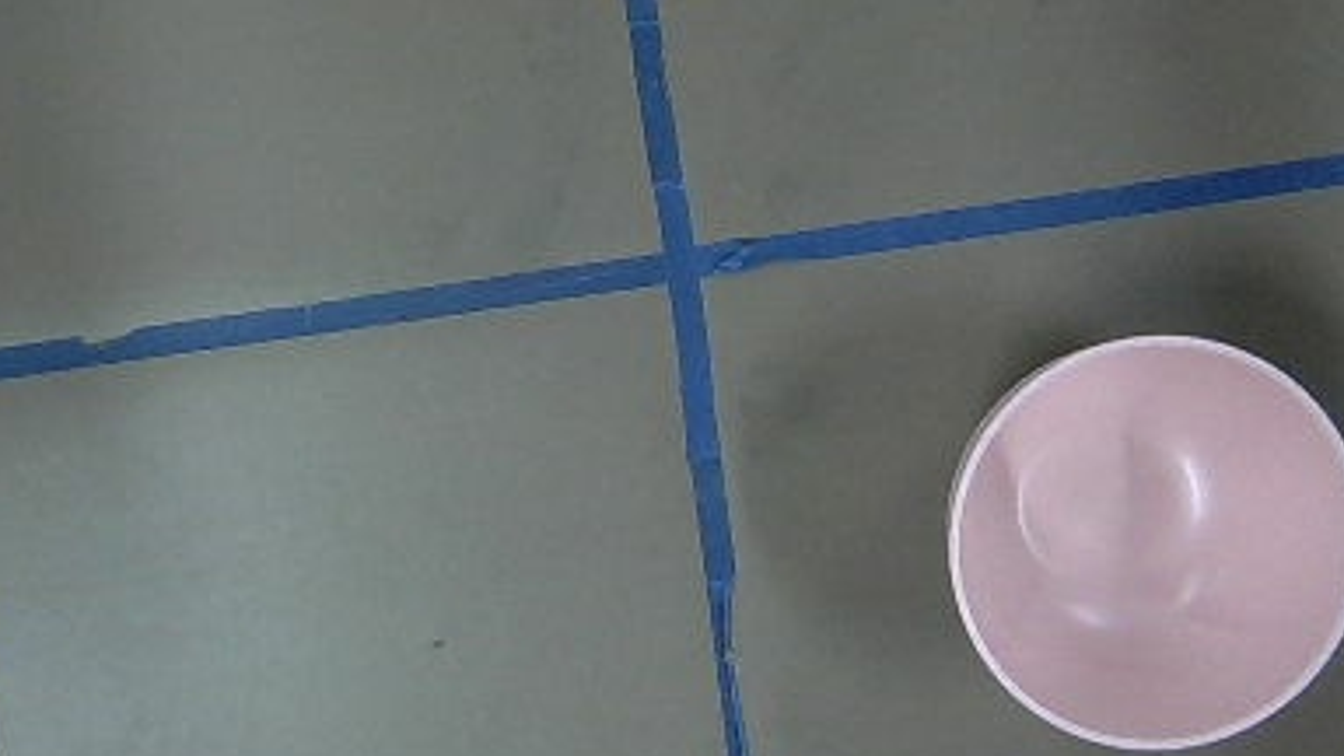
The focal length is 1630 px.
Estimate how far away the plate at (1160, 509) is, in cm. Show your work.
True size ≈ 12.2 cm
Edges: (1156, 337), (1156, 747)
Size in pixels = 747 − 337 = 410 px
Depth = focal length × true size / size in pixels = 1630 × 12.2 / 410 = 48.5 cm
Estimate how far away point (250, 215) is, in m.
0.506
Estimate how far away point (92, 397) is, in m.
0.510
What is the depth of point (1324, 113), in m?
0.507
